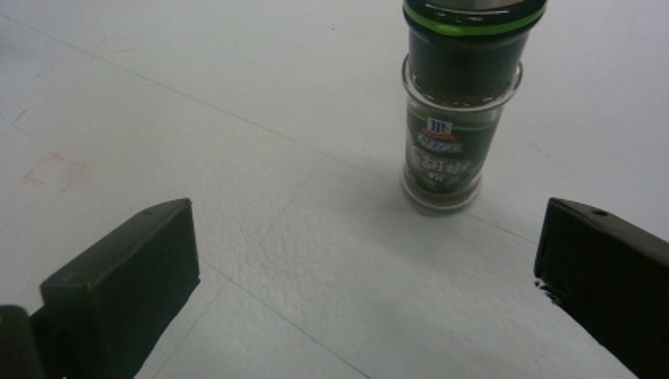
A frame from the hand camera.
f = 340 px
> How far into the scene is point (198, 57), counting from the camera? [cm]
Approximately 29.6 cm
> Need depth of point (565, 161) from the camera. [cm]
Approximately 18.8 cm
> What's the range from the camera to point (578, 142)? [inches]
Approximately 7.6 in
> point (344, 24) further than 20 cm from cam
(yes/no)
Yes
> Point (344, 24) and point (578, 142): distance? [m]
Approximately 0.197 m
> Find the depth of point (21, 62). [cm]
Approximately 33.9 cm
